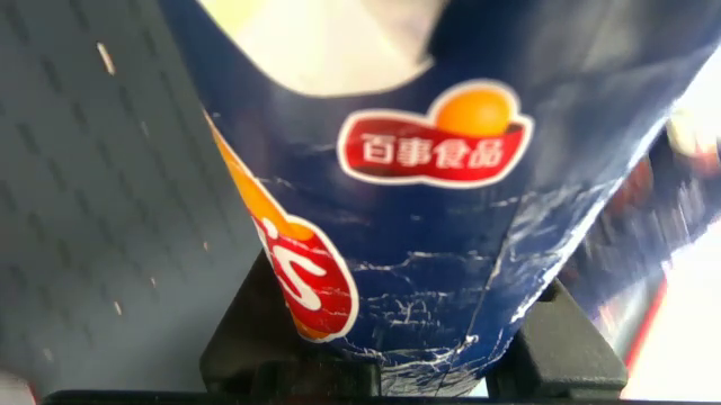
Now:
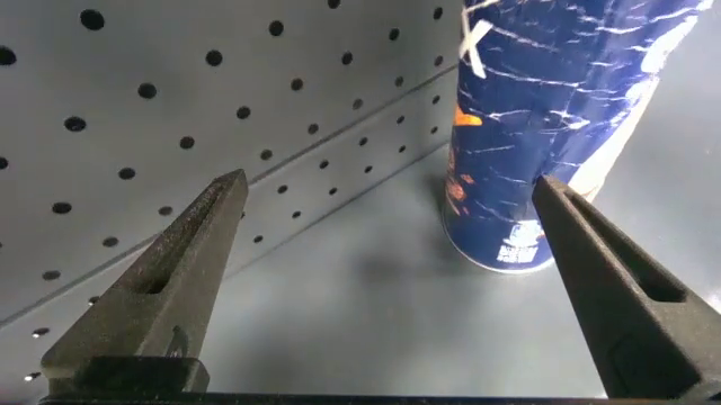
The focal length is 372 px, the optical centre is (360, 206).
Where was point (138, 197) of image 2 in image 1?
[144, 227]
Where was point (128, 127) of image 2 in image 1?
[148, 187]
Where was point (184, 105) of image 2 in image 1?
[177, 175]
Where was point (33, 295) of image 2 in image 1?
[72, 292]
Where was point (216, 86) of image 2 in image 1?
[195, 164]
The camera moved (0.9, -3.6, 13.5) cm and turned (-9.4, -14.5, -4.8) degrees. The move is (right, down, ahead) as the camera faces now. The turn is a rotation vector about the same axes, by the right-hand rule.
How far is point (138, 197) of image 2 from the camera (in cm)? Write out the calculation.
Same point in image 1: (144, 227)
Lens distortion: small
Corrected for the turn = (144, 227) rotated by (9.4, 14.5, 4.8) degrees = (256, 154)
Parallax in x = 256 − 138 = 118 px
Pixels from centre = 256 − 360 = -104 px
Depth = (focal length × move right − pixels from centre × move ahead) ÷ parallax = (372 × 0.9 − (-104) × 13.5) ÷ 118 = (334.8 − (-1404)) ÷ 118 = 1738.8 ÷ 118 = 14.7 cm
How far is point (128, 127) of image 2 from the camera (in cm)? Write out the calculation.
Same point in image 1: (148, 187)
Lens distortion: small
Corrected for the turn = (148, 187) rotated by (9.4, 14.5, 4.8) degrees = (260, 117)
Parallax in x = 260 − 128 = 132 px
Pixels from centre = 260 − 360 = -100 px
Depth = (focal length × move right − pixels from centre × move ahead) ÷ parallax = (372 × 0.9 − (-100) × 13.5) ÷ 132 = (334.8 − (-1350)) ÷ 132 = 1684.8 ÷ 132 = 12.8 cm
